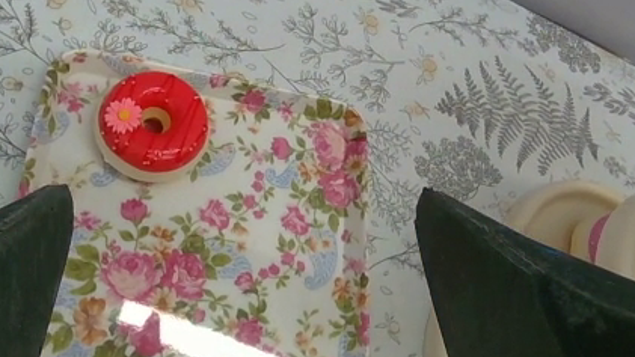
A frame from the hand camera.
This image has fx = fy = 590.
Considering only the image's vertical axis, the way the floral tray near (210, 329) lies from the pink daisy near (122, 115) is down.
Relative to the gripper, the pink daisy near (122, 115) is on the left.
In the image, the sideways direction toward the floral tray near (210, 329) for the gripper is left.
